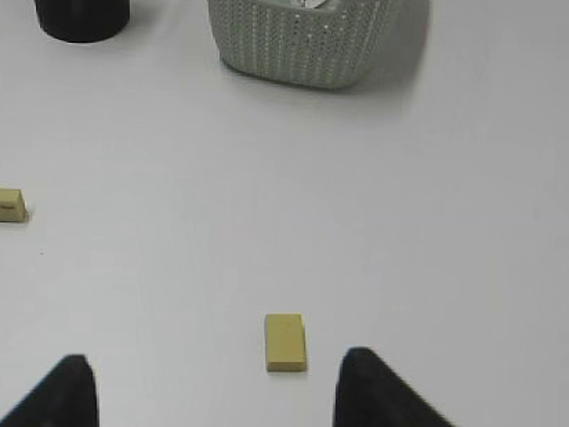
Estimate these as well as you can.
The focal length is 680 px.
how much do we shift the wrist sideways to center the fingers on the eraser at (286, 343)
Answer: right by 4.0cm
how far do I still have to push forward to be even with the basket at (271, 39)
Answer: 41.7cm
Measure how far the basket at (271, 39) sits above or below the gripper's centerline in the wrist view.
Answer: up by 1.7cm
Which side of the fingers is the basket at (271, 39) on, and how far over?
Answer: right by 4.5cm
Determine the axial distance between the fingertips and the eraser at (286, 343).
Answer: 22.1cm
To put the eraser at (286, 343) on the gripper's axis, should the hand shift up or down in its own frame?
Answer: down
